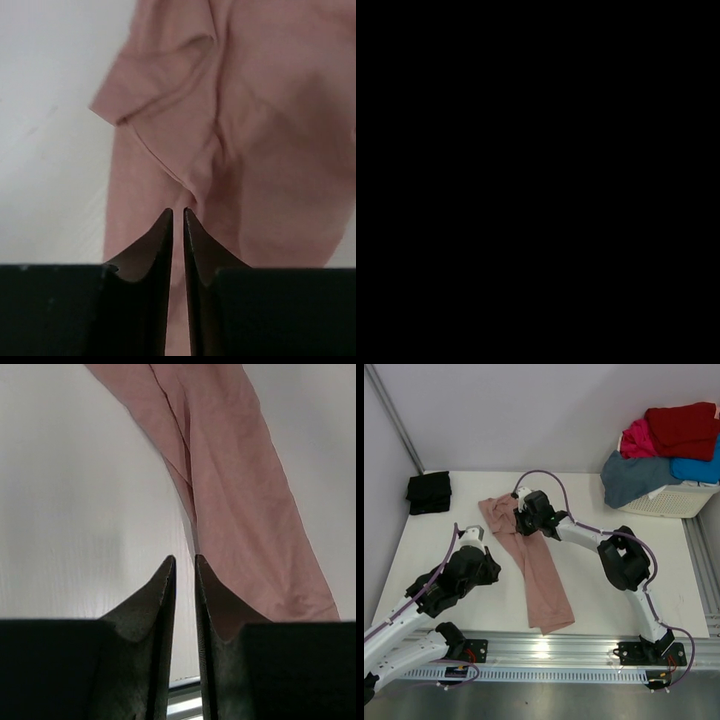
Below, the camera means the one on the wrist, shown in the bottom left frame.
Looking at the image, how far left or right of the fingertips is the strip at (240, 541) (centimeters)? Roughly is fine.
6 cm right or so.

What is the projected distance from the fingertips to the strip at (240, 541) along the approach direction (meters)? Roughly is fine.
About 0.12 m, forward only.

